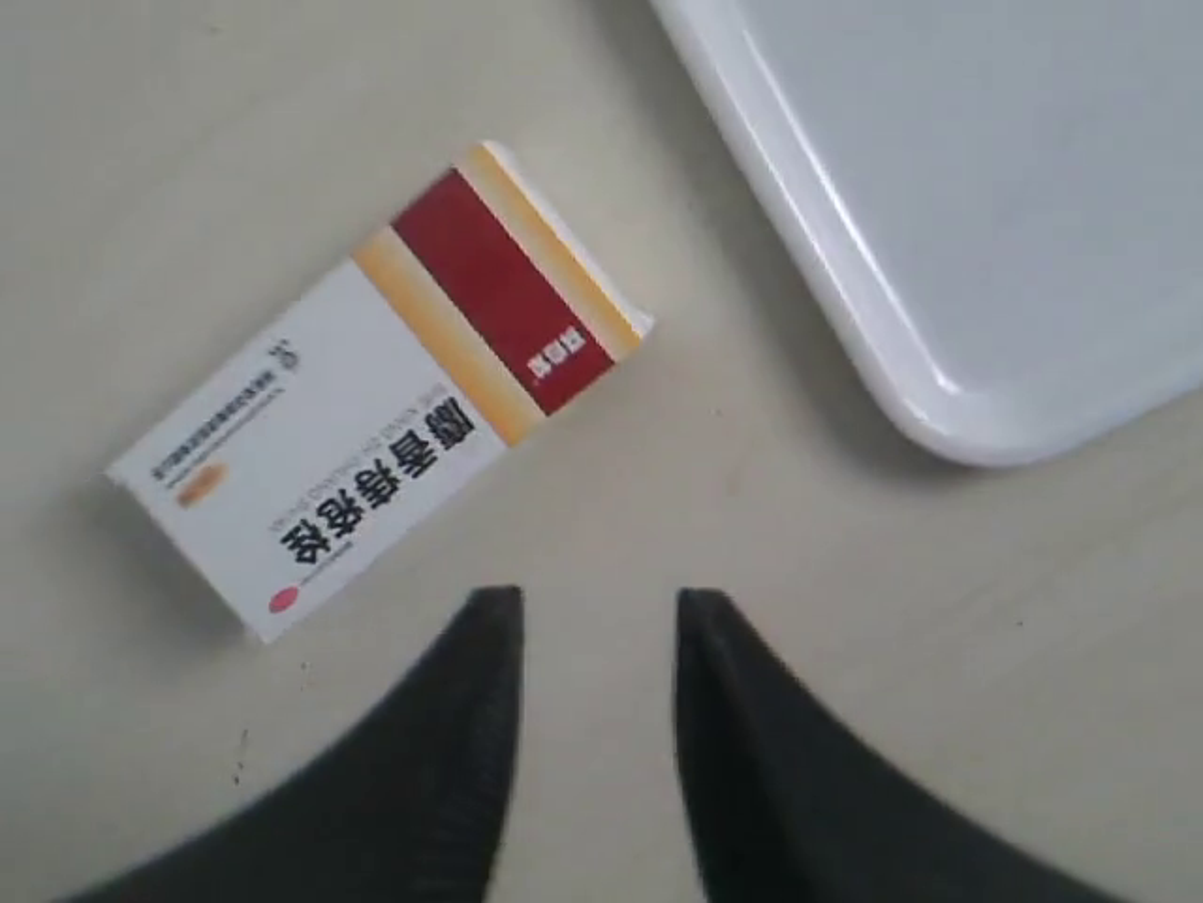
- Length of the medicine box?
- 125 mm.
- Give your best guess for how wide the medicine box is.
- 59 mm.
